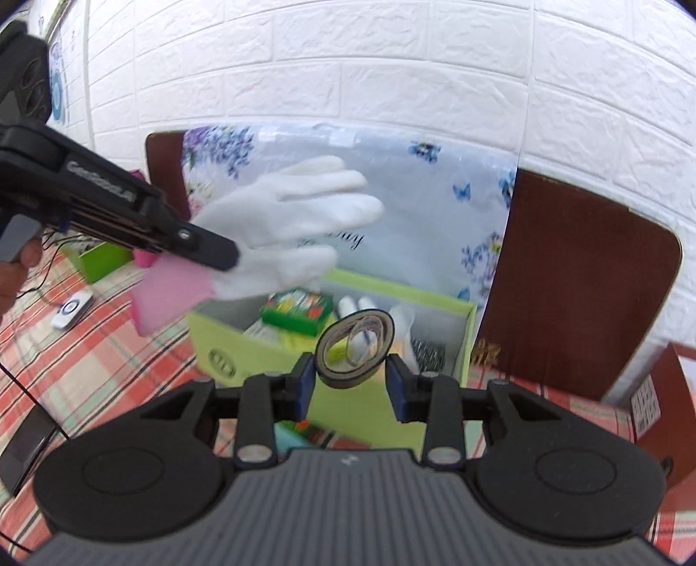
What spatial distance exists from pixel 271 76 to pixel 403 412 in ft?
1.345

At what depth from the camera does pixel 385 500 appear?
0.044 m

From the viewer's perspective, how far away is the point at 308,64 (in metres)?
0.318

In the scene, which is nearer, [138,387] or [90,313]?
[138,387]

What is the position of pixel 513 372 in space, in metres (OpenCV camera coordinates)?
(0.210, 0.116, 0.361)

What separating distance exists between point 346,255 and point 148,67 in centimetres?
54.2

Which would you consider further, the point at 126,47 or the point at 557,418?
the point at 126,47

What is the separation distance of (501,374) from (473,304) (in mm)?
110

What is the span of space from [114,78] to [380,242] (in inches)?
29.05

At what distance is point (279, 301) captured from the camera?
34.2cm

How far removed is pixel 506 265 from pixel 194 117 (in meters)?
0.504

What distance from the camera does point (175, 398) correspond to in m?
0.076

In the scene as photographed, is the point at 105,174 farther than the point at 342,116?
No

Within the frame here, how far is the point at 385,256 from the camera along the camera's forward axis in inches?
14.69

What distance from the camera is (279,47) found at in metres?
0.319

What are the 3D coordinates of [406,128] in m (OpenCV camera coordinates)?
(0.061, -0.160, 0.311)

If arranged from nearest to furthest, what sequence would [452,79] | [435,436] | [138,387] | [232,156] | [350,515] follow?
[350,515] → [435,436] → [452,79] → [138,387] → [232,156]

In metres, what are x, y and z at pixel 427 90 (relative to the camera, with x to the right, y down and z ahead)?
(0.080, -0.192, 0.278)

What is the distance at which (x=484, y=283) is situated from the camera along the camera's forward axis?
32.9cm

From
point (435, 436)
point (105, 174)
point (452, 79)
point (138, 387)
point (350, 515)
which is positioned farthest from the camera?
point (138, 387)

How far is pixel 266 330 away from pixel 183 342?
147mm

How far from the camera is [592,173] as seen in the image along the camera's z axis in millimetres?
236

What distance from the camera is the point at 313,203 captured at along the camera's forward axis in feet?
0.615
